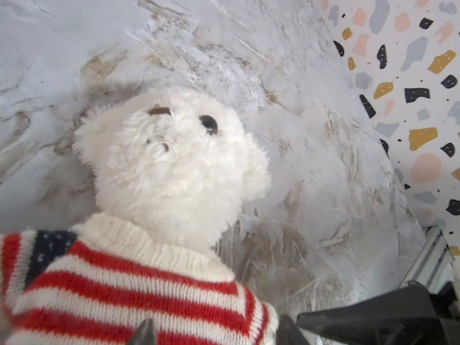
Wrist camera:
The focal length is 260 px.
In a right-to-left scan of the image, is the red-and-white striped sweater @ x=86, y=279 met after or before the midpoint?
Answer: after
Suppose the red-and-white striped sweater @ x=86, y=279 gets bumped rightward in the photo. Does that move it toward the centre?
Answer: yes
